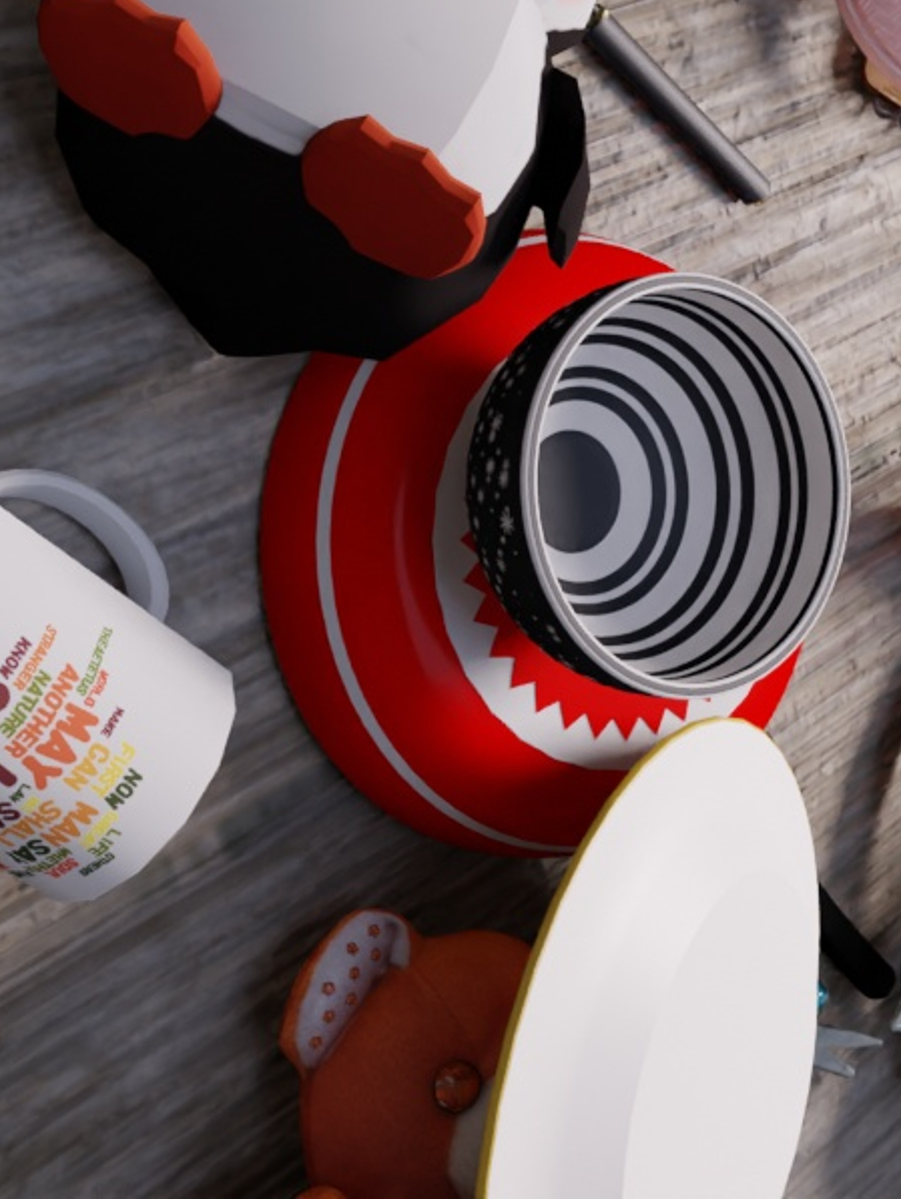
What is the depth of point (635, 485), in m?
0.507
